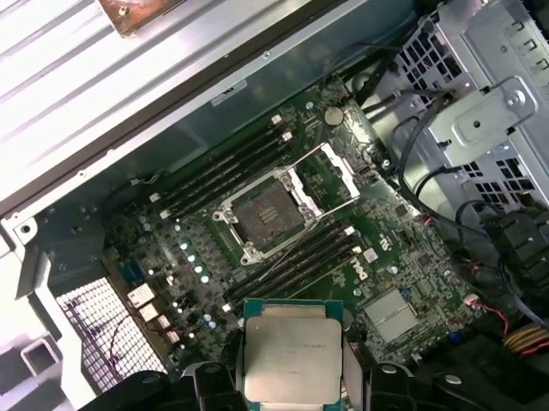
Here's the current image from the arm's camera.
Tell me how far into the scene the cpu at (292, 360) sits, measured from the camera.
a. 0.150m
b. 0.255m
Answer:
a
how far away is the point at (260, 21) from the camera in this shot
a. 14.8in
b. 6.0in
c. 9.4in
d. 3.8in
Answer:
a
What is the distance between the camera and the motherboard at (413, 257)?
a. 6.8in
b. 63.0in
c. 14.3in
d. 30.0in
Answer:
c
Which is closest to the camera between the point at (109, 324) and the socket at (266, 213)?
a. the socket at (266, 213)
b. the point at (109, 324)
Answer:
b
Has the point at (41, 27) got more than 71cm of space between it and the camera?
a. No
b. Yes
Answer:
a
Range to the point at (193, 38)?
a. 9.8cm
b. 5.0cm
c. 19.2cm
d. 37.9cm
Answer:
d
